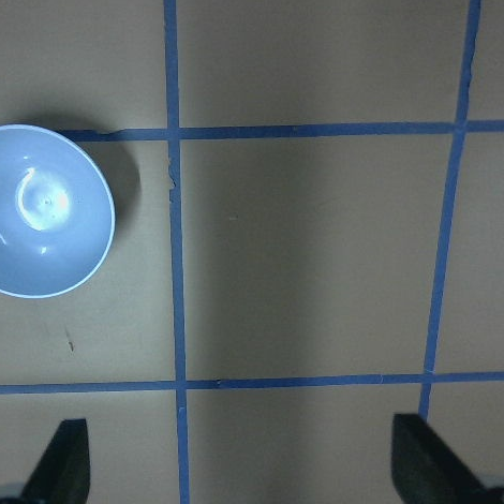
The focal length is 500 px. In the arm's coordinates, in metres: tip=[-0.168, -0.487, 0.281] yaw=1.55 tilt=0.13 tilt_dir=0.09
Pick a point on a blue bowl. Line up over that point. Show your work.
Blue bowl: at (25, 203)
Where the gripper would land: (209, 235)
Gap right in the picture ~ -0.159 m
Gap up in the picture ~ 0.033 m
Picture right, in the arm's axes = (cos(yaw), sin(yaw)) = (cos(1.55), sin(1.55)) = (0.021, 1.000)
Picture up, in the arm's axes = (-sin(yaw), cos(yaw)) = (-1.000, 0.021)
Move = gap right * picture right + gap up * picture up = -0.159 * (0.021, 1.000) + 0.033 * (-1.000, 0.021) = (-0.036, -0.158) m
Goal = tip + move = (-0.168, -0.487) + (-0.036, -0.158) = (-0.204, -0.645) m
Length of the move = sqrt((-0.036)**2 + (-0.158)**2) = 0.162 m
Already lined up (within 0.02 m)? 0.162 >= 0.02, so no
